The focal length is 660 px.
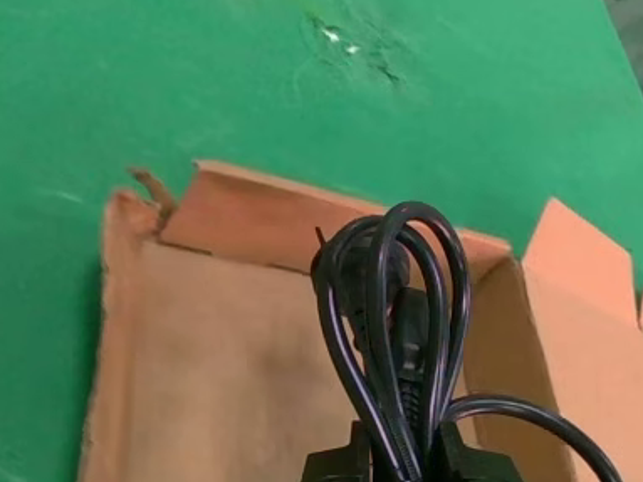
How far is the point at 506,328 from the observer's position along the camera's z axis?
13.34 inches

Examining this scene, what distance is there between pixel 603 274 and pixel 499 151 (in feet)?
0.39

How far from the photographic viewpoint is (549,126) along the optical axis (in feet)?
1.76

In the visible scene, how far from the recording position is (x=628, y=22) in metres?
3.03

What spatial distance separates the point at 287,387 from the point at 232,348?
1.21 inches

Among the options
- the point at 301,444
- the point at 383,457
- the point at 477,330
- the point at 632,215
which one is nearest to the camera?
the point at 383,457

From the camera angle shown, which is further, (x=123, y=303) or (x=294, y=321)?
(x=294, y=321)

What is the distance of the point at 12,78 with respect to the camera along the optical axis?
1.001 ft

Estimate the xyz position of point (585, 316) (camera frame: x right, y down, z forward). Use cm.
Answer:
(15.6, 4.5, 38.4)

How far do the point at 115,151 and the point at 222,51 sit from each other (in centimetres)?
10.4

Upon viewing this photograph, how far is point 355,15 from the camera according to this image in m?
0.47

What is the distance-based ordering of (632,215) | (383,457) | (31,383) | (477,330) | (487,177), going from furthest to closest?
1. (632,215)
2. (487,177)
3. (477,330)
4. (31,383)
5. (383,457)

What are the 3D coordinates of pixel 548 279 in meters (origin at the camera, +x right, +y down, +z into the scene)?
(0.125, 0.021, 0.358)

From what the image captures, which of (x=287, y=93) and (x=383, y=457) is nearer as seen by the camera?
(x=383, y=457)

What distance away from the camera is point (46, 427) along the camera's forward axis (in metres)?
0.25

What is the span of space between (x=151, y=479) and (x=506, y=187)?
31.3 cm

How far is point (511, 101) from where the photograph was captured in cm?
52.4

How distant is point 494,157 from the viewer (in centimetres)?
47.2

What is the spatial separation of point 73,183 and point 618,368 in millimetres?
325

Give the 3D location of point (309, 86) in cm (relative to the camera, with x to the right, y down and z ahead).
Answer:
(-0.7, -9.6, 40.7)

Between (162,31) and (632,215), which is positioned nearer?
(162,31)

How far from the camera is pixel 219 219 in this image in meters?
0.29

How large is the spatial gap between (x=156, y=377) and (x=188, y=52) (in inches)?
7.41
